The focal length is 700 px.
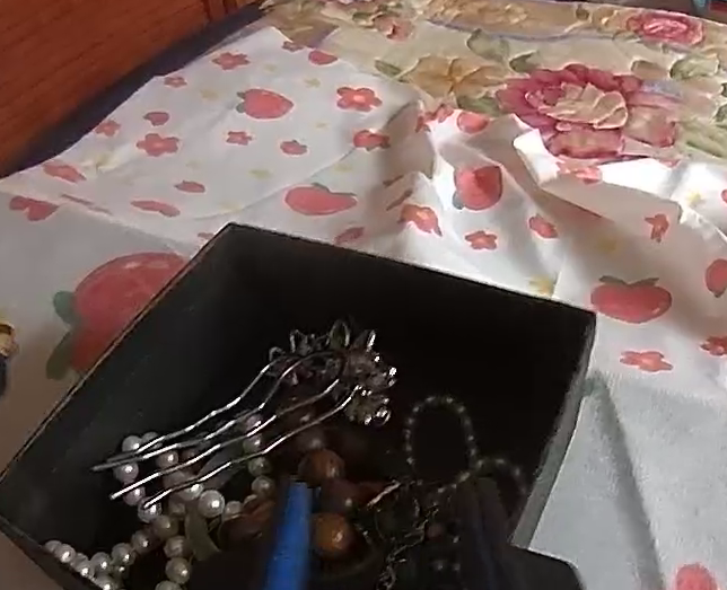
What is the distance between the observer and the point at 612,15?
1124 millimetres

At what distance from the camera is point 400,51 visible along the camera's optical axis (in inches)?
42.66

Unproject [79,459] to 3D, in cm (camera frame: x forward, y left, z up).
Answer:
(18.8, 8.3, -4.7)

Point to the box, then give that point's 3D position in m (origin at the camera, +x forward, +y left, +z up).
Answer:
(502, 381), at (0.205, -0.042, -0.026)

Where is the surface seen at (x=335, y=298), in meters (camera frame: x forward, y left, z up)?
(0.224, 0.009, -0.001)

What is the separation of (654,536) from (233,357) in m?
0.152

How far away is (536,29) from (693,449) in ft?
3.469

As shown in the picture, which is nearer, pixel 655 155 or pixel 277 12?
pixel 655 155

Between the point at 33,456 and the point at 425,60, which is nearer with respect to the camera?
the point at 33,456

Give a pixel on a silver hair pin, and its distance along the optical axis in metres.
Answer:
(277,393), 0.226 metres

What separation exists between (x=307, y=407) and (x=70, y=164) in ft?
2.085

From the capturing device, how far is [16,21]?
85.7 centimetres

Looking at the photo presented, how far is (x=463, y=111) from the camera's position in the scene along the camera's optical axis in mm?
876

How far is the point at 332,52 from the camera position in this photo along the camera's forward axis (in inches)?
41.30

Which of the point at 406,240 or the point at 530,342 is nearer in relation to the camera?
the point at 530,342

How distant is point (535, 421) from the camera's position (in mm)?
200

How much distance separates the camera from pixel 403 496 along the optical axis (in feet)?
0.609

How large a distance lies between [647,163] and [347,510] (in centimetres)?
69.9

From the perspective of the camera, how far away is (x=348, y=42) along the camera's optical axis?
3.535ft
